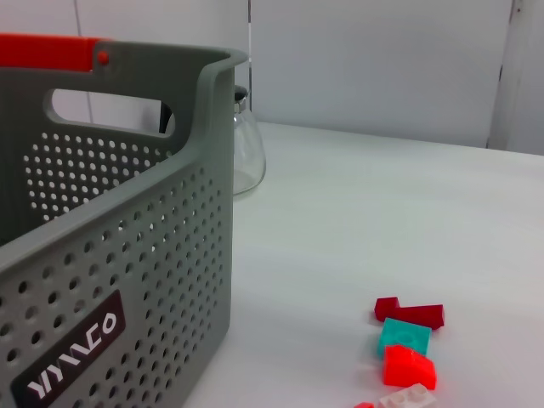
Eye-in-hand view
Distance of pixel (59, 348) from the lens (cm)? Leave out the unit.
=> 19.1
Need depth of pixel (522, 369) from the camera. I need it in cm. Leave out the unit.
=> 34.2
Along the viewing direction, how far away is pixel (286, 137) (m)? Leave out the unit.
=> 0.819
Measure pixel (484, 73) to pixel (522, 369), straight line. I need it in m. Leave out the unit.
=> 0.543
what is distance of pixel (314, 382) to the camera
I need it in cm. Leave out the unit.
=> 33.0
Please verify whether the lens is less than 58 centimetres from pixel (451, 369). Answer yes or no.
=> yes
